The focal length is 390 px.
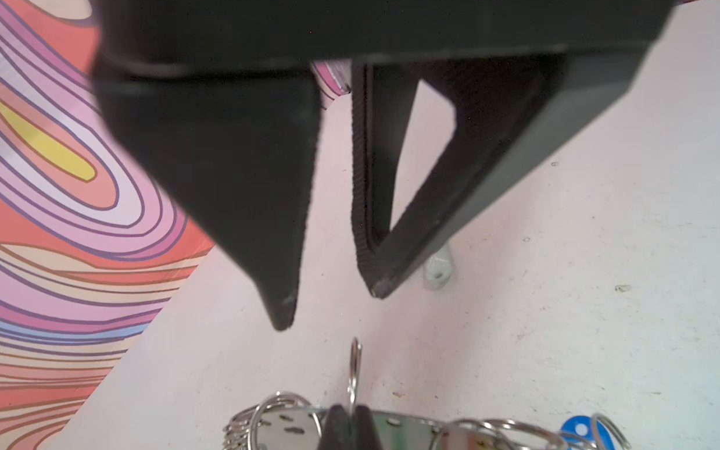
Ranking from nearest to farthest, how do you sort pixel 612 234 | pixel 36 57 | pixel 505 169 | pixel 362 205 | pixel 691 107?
pixel 505 169
pixel 362 205
pixel 612 234
pixel 691 107
pixel 36 57

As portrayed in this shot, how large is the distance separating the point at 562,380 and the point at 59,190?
594 mm

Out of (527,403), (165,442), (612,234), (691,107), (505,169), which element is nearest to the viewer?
(505,169)

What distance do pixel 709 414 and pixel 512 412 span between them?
3.37 inches

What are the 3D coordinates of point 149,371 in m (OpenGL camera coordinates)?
(-0.250, -0.161, -0.461)

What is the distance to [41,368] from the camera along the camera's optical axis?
50.2cm

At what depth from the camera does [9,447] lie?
482 mm

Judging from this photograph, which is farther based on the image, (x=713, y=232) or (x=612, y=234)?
(x=612, y=234)

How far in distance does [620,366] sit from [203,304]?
44.4 cm

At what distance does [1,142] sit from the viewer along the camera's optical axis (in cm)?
45.9

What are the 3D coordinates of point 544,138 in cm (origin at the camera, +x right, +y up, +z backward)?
(3.1, 1.4, -6.8)

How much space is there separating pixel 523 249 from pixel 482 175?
0.248m

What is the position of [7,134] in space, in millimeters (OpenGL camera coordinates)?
(-435, 105, -461)

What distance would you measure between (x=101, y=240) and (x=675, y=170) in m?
0.639

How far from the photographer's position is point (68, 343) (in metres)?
0.520

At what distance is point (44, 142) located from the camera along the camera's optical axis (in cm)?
48.7

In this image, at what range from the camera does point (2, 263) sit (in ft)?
1.543

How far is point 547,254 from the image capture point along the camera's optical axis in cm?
28.3

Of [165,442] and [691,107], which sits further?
[165,442]

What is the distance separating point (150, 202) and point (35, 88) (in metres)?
0.192

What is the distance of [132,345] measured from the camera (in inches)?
20.87

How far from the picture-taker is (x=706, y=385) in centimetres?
19.3

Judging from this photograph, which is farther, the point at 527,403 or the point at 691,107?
the point at 691,107
